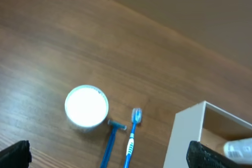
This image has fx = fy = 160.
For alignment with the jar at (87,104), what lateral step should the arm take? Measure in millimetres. Around 43 mm left.
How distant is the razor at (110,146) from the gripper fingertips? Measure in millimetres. Around 275 mm to the razor at (110,146).
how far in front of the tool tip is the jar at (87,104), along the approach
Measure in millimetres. Roughly 192 mm.
